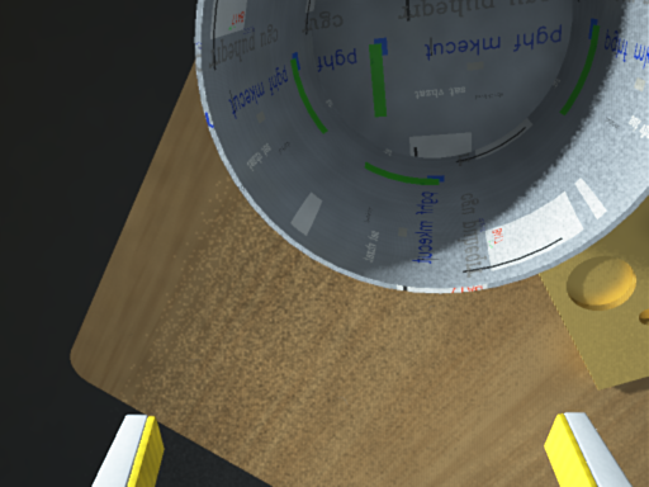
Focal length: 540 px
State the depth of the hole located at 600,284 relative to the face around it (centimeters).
About 0.5 cm.
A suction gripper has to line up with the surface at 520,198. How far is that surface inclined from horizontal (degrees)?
About 85 deg.
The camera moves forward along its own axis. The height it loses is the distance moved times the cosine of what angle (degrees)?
About 29 deg.
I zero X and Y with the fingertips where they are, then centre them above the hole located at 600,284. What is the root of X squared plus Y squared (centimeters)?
About 9.8 cm.
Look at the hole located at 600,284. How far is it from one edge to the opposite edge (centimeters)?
About 2.8 cm.
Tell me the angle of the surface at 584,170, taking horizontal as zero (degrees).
About 87 deg.
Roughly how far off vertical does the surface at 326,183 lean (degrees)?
About 5 deg.
